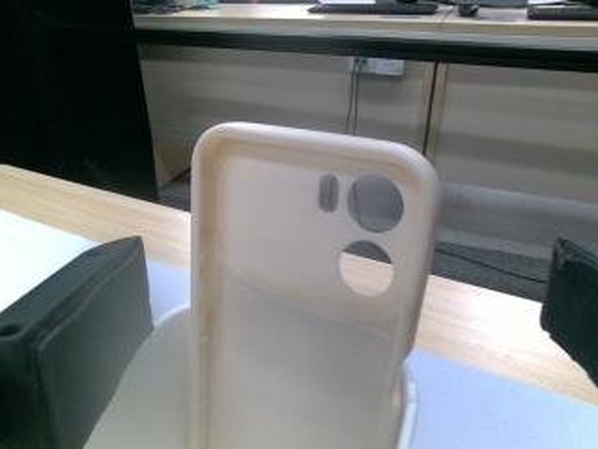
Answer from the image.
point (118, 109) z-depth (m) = 1.30
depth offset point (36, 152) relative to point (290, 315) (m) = 1.29
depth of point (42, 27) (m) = 1.25
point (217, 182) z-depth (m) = 0.14
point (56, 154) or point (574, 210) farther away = point (56, 154)
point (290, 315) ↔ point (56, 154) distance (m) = 1.63
